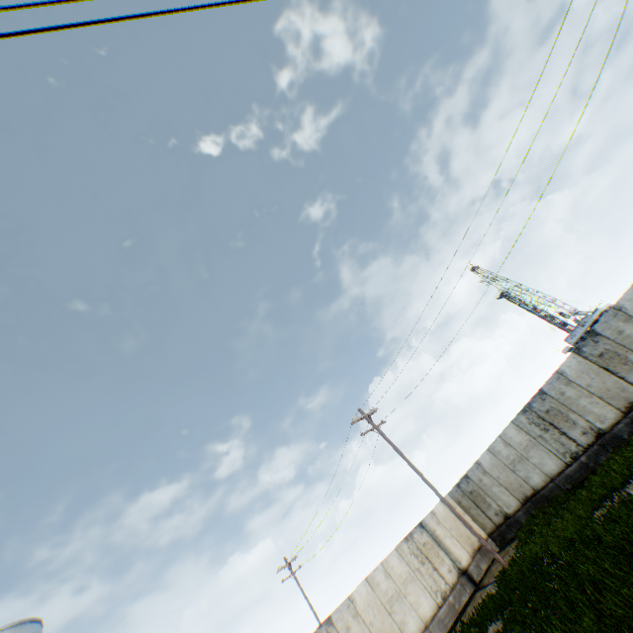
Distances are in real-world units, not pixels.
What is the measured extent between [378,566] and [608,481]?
11.0 metres

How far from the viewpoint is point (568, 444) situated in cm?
1530

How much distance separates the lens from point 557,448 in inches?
617

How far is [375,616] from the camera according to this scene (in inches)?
559

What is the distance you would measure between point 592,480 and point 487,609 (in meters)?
6.41

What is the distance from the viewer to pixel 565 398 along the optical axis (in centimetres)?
1513

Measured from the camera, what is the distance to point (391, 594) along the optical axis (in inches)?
593

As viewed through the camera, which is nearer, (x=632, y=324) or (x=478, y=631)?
(x=478, y=631)

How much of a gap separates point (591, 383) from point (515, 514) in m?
8.72

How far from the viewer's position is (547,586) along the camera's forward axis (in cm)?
920

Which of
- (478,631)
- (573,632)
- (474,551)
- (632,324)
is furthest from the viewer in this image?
(474,551)

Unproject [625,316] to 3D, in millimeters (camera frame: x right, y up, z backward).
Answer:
(12871, -21, -13180)

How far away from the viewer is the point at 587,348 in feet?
46.8

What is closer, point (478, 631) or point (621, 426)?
point (478, 631)

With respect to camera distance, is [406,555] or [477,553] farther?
[477,553]

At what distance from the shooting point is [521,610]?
9.27m

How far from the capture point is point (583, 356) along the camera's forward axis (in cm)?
1441

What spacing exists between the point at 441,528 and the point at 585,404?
10554 millimetres

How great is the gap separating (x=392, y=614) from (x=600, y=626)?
11.7 m

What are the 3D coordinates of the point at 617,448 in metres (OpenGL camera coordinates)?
(13.24, -5.80, -13.91)

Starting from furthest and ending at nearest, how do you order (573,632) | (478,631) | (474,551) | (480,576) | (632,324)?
(474,551)
(480,576)
(632,324)
(478,631)
(573,632)

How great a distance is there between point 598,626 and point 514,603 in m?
6.62

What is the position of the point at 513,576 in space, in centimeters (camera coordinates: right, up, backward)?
(767, -1009, -1230)
